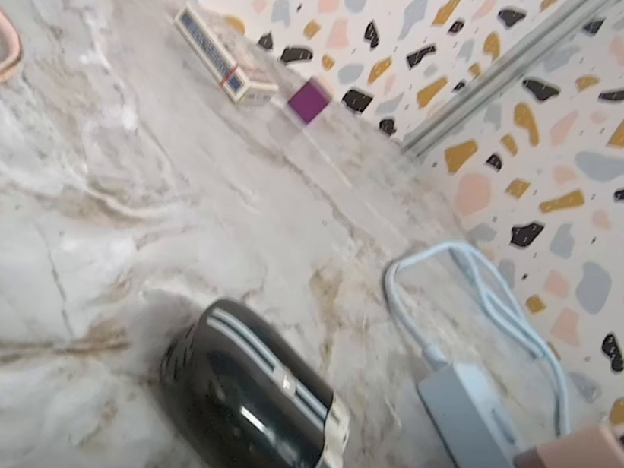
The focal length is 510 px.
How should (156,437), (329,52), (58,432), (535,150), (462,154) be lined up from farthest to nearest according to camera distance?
1. (462,154)
2. (535,150)
3. (329,52)
4. (156,437)
5. (58,432)

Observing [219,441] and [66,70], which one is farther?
[66,70]

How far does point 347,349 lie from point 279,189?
0.350 feet

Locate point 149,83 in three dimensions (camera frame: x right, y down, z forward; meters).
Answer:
(-0.094, -0.082, 0.285)

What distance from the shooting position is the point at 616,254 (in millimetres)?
779

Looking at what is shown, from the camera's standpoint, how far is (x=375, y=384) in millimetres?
295

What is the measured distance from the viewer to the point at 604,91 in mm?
827

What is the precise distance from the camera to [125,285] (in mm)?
179

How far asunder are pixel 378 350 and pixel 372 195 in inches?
7.52

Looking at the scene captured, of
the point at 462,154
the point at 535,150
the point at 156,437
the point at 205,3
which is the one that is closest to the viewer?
the point at 156,437

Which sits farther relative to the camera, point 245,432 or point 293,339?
point 293,339

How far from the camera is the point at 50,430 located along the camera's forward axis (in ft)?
0.41

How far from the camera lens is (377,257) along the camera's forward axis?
0.41m

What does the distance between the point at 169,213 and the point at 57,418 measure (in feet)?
0.38

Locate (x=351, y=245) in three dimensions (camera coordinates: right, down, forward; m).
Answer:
(0.023, 0.008, 0.385)

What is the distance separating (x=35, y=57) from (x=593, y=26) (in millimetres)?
831

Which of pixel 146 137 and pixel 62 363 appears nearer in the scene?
pixel 62 363

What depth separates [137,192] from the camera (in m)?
0.22

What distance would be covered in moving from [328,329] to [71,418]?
173 mm

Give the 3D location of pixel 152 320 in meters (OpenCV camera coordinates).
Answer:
(-0.059, 0.030, 0.181)

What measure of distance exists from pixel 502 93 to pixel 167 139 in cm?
73.9

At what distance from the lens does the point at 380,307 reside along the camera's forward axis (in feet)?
1.18

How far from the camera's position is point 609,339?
76.2 cm
